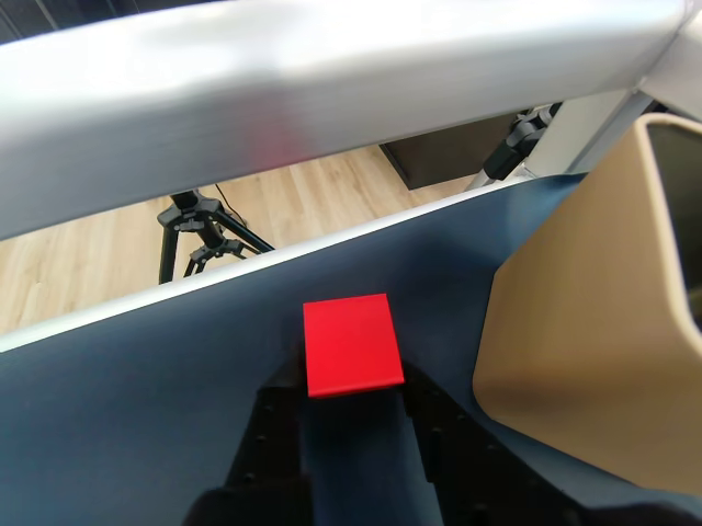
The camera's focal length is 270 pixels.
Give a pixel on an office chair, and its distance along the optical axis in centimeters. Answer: no office chair visible
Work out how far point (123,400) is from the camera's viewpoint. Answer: about 11 cm
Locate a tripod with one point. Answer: (197,230)
